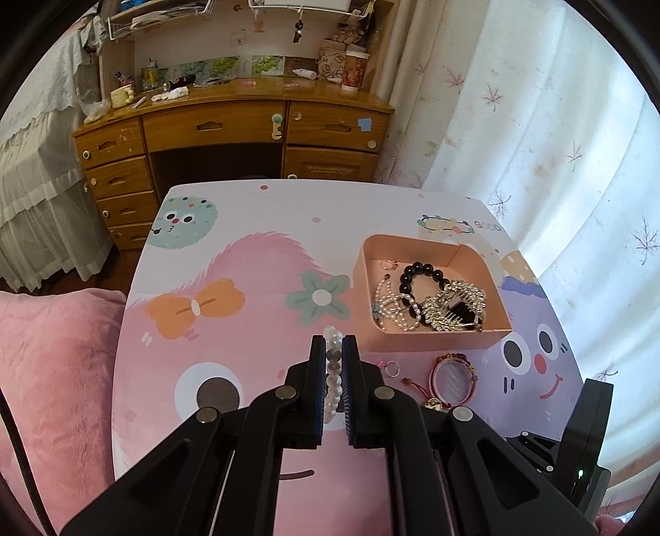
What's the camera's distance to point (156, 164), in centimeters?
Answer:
70
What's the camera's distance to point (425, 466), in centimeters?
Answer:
4
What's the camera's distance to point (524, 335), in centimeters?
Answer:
29
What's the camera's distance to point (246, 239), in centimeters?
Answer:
32
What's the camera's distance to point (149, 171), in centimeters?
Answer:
69
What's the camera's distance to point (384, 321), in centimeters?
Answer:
27
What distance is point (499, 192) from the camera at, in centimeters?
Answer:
46
